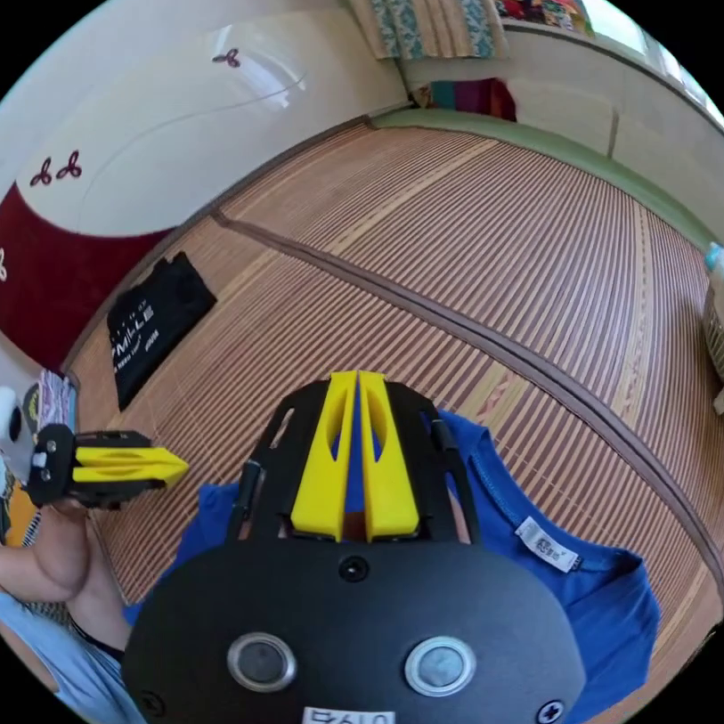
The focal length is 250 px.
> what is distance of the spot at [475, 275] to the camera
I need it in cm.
40.6 cm
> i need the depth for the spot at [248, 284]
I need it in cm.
57.2 cm
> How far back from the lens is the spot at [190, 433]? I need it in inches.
15.7 in
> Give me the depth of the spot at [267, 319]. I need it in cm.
48.7 cm
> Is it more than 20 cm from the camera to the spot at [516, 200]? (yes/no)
yes
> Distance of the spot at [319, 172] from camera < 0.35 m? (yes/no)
no
